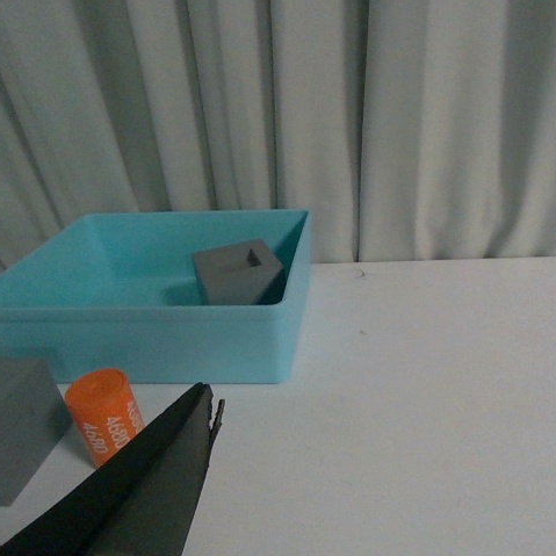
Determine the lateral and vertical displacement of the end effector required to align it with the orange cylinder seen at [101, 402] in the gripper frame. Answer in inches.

To line the gripper up with the orange cylinder seen at [101, 402] in its own frame, it should move 7.8 in left and 7.5 in down.

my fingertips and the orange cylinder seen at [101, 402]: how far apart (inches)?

The fingertips are 13.1 in from the orange cylinder seen at [101, 402].

